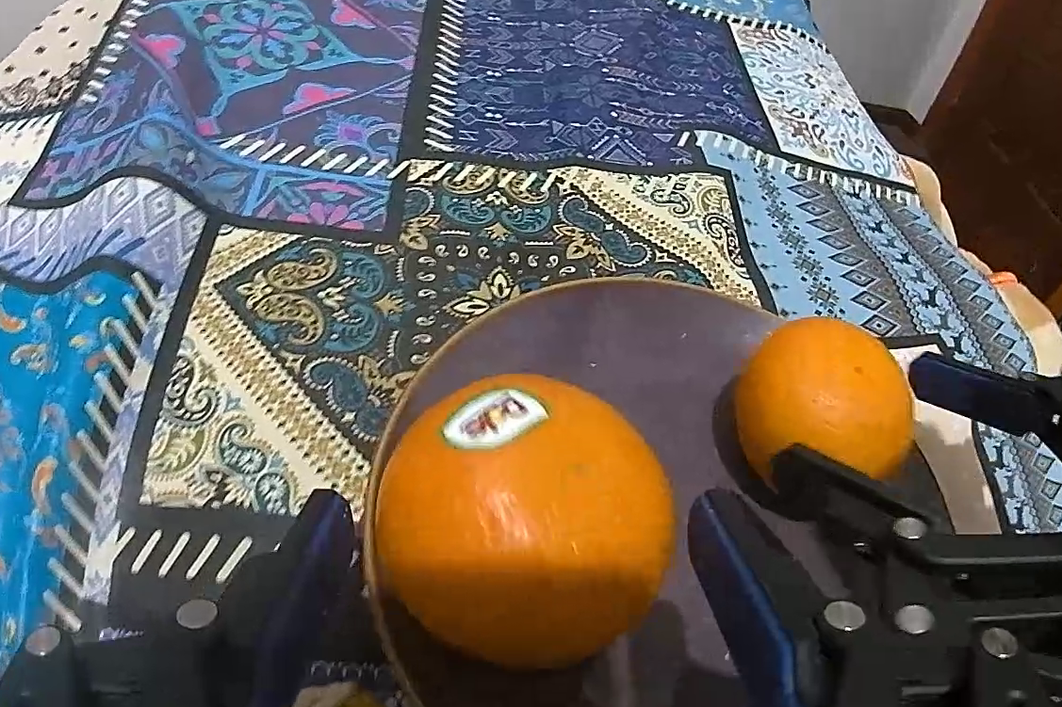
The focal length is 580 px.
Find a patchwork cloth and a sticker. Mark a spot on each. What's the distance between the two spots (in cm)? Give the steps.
Patchwork cloth: pixel (240, 213), depth ≈ 21.3 cm
Sticker: pixel (496, 419), depth ≈ 11.5 cm
Gap across the image ≈ 13.1 cm
Depth gap = 21.3 - 11.5 = 9.8 cm
Total distance = sqrt(gap across the image^2 + depth gap^2) = sqrt(13.1^2 + 9.8^2) = 16.4 cm
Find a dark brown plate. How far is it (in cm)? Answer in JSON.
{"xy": [598, 345], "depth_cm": 19.6}
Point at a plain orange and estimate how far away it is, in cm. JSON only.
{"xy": [825, 410], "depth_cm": 15.5}
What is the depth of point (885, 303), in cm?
24.6
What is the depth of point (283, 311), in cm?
19.3
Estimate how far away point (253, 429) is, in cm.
16.3
